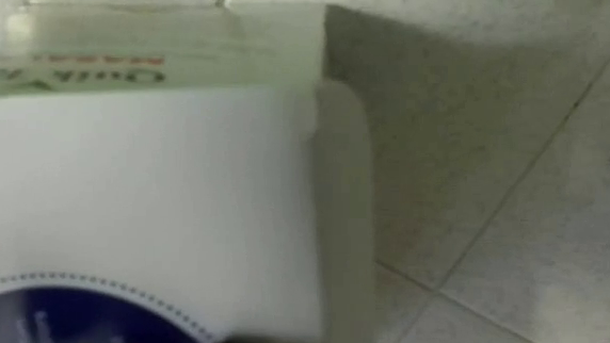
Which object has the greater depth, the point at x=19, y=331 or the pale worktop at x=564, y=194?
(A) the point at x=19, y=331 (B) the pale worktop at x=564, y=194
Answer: B
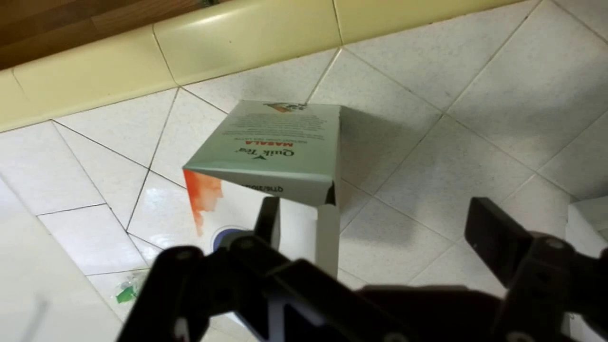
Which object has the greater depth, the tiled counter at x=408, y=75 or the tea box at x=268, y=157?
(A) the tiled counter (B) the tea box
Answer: A
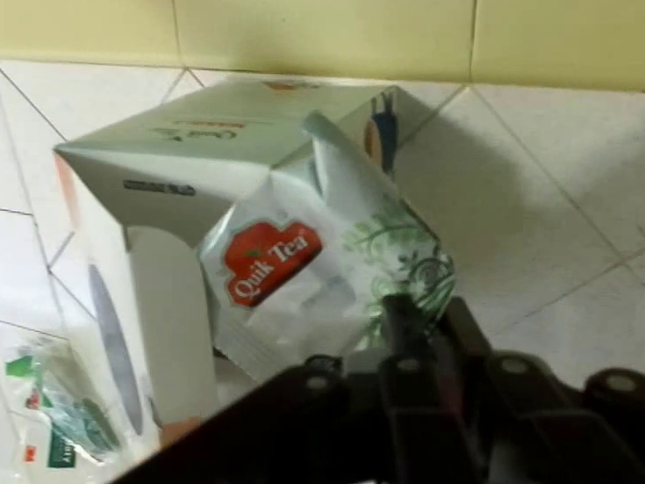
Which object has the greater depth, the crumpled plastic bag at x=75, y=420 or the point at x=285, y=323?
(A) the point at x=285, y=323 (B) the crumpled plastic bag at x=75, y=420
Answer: B
